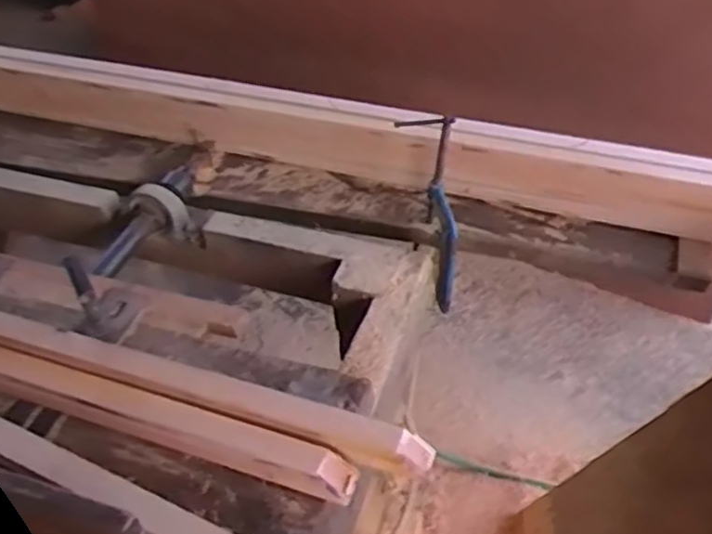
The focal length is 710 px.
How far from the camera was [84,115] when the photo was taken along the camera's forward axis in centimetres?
153.5

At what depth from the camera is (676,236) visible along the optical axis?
115.8 centimetres

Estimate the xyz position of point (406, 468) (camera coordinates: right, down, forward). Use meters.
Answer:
(0.058, 0.230, 0.805)

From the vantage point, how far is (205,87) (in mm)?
1425

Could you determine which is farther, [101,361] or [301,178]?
[301,178]

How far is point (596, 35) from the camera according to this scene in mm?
2035

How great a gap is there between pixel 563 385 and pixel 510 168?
85.7cm

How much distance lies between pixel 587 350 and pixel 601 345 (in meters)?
0.045

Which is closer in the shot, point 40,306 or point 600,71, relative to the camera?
point 40,306

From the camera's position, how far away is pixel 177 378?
876 mm

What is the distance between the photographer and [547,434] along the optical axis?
5.651 feet

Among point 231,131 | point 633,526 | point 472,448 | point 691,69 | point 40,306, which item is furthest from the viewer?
point 691,69

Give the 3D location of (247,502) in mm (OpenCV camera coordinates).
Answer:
(-120, 262, 793)

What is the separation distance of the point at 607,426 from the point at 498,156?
891mm

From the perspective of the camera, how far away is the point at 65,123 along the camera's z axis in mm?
1563

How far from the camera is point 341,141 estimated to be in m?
1.298

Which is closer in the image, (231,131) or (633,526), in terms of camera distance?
(633,526)

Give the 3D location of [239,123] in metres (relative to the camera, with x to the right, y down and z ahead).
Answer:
(-0.222, -0.275, 1.367)

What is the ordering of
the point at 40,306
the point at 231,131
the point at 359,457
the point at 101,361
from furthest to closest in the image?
the point at 231,131, the point at 40,306, the point at 101,361, the point at 359,457

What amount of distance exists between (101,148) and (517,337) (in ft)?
3.874

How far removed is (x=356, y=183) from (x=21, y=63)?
2.632 feet

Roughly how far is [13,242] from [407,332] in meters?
0.843

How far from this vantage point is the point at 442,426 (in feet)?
5.685
